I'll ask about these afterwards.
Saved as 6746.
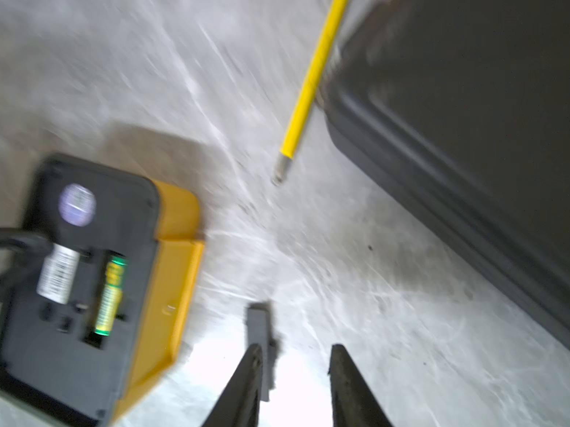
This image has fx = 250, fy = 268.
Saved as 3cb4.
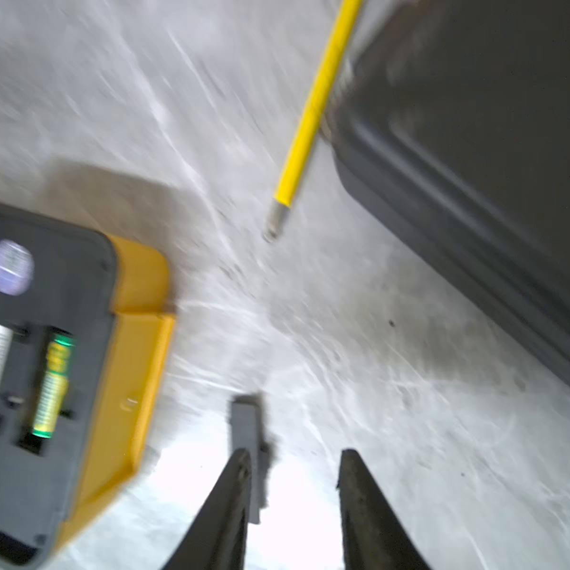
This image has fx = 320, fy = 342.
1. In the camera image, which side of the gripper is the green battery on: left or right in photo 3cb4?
left
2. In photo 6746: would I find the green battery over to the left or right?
left
